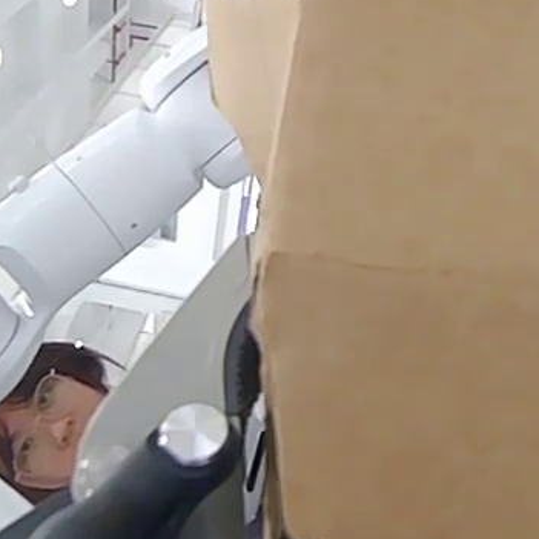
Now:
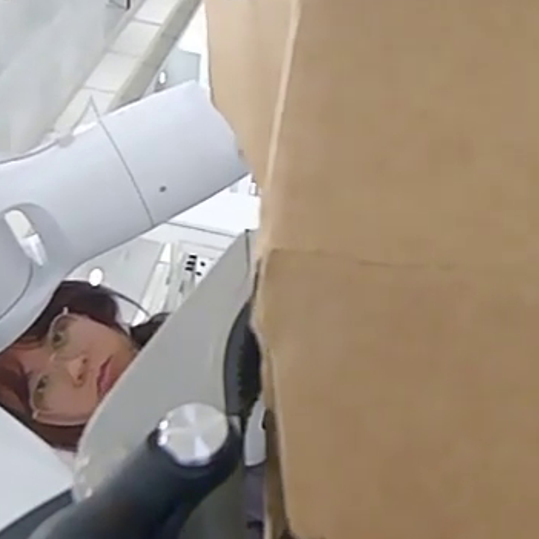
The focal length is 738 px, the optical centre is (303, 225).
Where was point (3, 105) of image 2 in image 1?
out of view
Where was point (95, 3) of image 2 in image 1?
[81, 77]
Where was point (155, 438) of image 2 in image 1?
on the gripper
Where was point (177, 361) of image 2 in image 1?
moved
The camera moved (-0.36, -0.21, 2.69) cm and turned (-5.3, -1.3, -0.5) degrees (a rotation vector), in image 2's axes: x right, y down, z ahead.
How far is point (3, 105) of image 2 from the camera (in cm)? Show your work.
Match in image 1: out of view, so can't triangulate
Depth ~ 591.9 cm
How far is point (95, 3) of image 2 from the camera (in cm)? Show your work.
Match in image 1: (81, 77)
Lens distortion: small
Without the rotation = (81, 77) rotated by (5.3, 1.3, 0.5) degrees = (96, 4)
Parallax in x = 96 - 95 = 1 px, too small to triangulate
Depth ~ 668.7 cm
